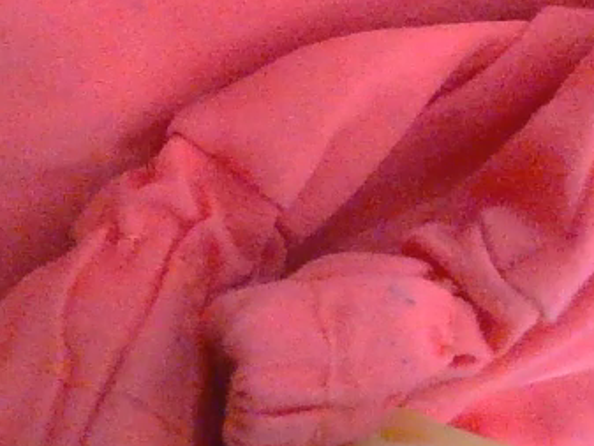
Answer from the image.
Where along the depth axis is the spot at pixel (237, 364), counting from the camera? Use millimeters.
approx. 71 mm
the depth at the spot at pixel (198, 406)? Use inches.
approx. 2.9 in
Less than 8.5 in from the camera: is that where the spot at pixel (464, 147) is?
yes
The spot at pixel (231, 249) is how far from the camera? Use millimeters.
approx. 82 mm
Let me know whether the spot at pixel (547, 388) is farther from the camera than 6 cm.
yes
